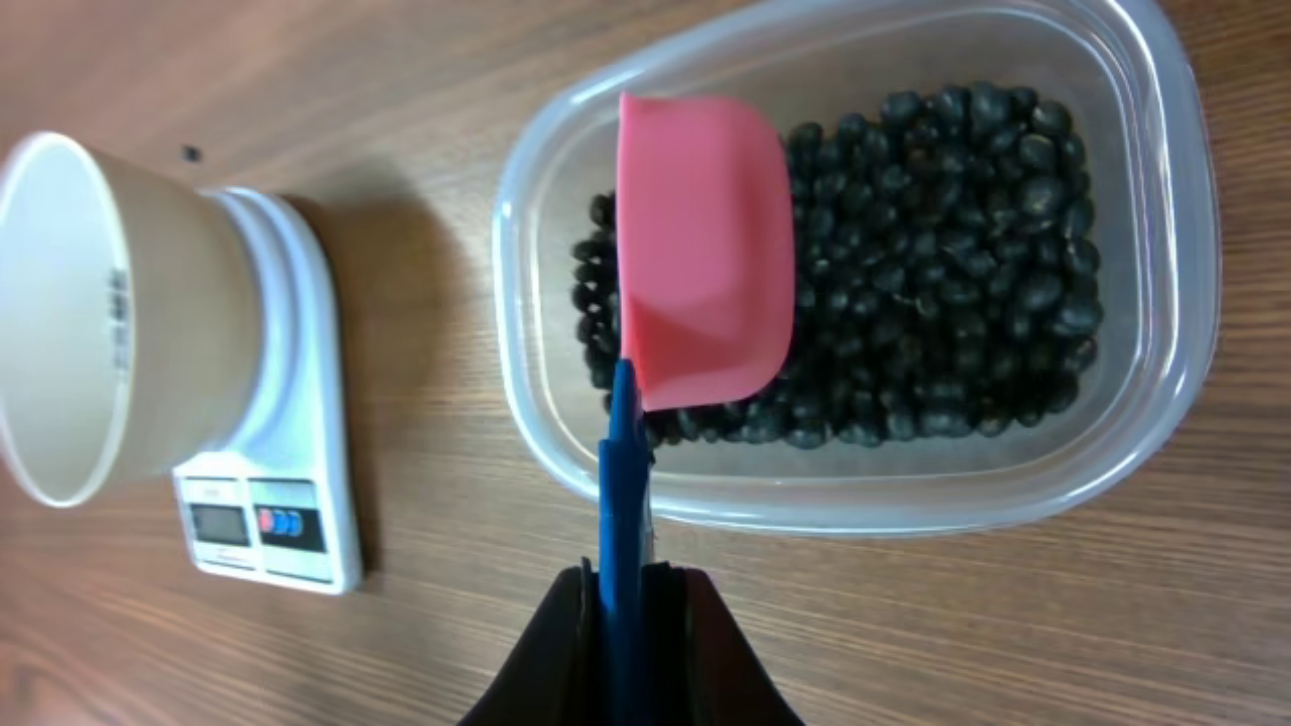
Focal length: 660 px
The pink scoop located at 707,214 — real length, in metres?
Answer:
Around 0.063 m
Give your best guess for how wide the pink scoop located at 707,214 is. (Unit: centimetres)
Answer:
Around 3.6 cm
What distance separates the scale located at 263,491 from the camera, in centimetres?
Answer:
Around 35.2 cm
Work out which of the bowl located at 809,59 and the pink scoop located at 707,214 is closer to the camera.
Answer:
The pink scoop
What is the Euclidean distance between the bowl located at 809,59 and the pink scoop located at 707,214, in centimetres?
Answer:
Around 5.6 cm
